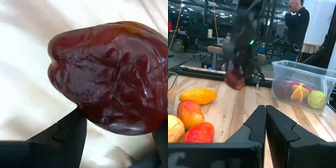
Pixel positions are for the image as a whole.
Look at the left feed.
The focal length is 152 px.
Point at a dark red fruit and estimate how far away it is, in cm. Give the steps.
Position in the image: (113, 76)
Edges: (113, 23), (113, 132)
Size in the image = 132 - 23 = 109 px
Real size ≈ 6.0 cm
Distance from the camera = focal length × real size / size in the image = 152 × 6.0 / 109 = 8.4 cm
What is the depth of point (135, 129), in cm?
8.3
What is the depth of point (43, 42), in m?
0.167
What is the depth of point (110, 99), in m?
0.081
